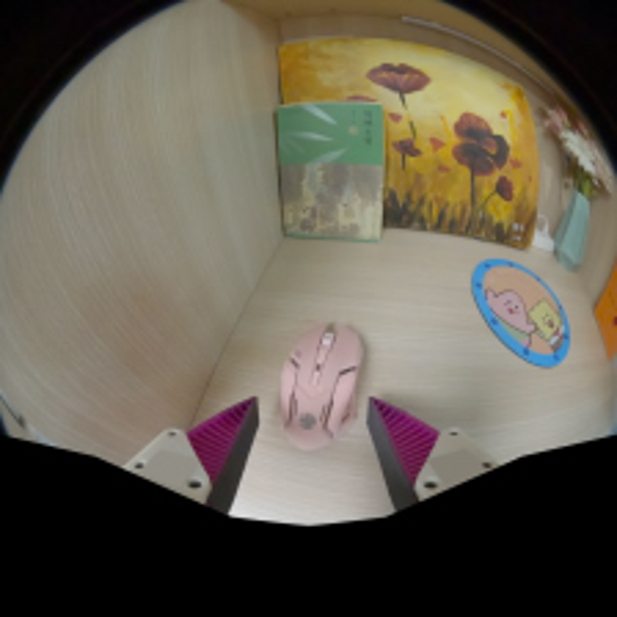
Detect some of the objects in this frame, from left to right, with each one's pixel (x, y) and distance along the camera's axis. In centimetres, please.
pink computer mouse: [320, 373]; 18.8 cm
green book: [331, 158]; 31.5 cm

